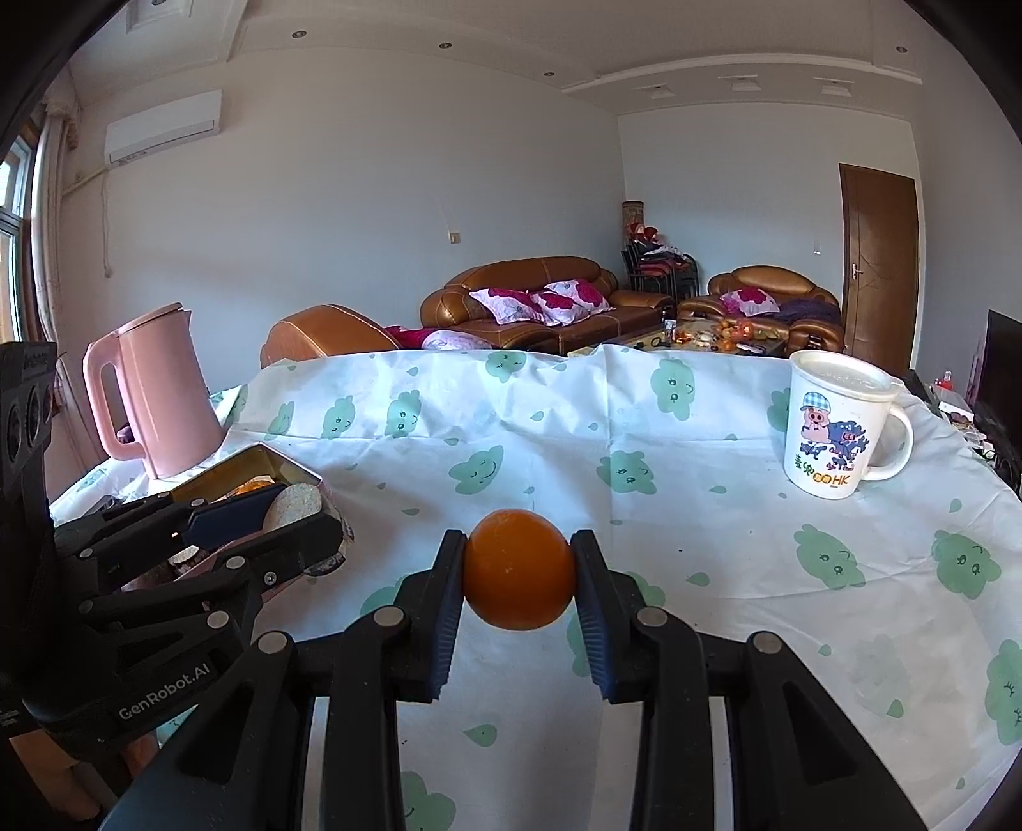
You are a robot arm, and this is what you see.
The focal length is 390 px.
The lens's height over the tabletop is 169mm.
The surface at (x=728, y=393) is 35mm above the tabletop.
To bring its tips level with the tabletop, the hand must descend 77mm.
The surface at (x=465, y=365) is 52mm above the tabletop.
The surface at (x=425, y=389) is 31mm above the tabletop.
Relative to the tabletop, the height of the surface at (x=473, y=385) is 35mm.
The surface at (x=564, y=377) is 43mm above the tabletop.
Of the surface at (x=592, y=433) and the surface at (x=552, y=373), the surface at (x=592, y=433) is lower.
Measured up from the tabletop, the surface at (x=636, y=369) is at 48mm.
